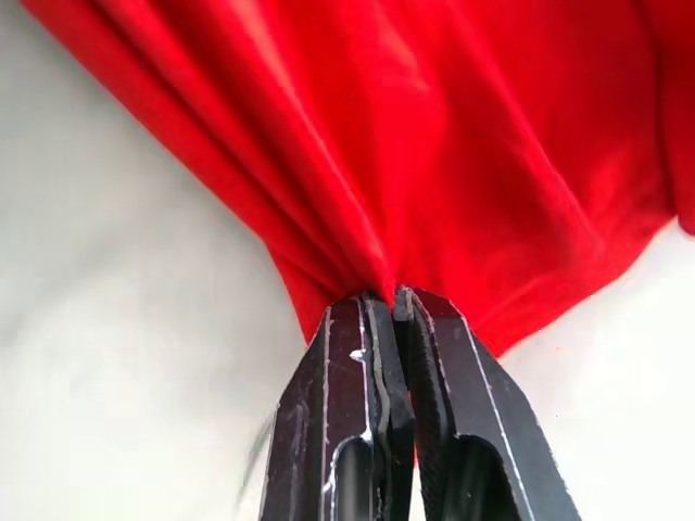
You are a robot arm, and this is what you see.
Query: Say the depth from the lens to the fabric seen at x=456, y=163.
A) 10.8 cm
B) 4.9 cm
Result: A
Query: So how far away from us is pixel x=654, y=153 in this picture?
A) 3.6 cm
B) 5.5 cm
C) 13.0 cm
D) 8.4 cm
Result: C
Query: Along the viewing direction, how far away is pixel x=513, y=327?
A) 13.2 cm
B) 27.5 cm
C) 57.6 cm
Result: A
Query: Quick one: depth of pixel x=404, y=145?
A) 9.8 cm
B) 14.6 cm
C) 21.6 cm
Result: A
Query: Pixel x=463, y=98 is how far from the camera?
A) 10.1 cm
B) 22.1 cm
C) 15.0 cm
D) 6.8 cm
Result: A
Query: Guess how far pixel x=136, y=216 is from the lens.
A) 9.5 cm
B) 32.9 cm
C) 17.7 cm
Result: A
